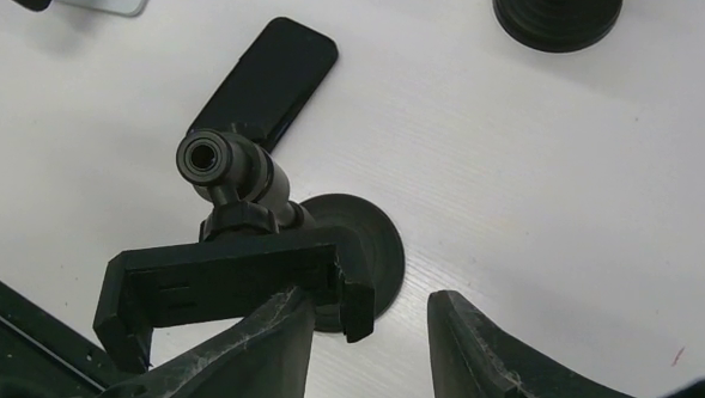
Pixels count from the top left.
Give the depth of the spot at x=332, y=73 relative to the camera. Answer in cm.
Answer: 47.5 centimeters
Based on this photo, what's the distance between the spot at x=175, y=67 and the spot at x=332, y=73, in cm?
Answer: 15.1 centimeters
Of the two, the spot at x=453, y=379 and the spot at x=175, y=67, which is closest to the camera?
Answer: the spot at x=453, y=379
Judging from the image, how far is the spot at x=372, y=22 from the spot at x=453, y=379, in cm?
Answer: 43.4 centimeters
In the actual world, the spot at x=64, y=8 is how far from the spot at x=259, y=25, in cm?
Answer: 20.8 centimeters
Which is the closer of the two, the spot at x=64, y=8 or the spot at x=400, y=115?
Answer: the spot at x=400, y=115
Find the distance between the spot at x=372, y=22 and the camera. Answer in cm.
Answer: 48.7 centimeters
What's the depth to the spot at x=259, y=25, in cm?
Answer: 50.3 centimeters
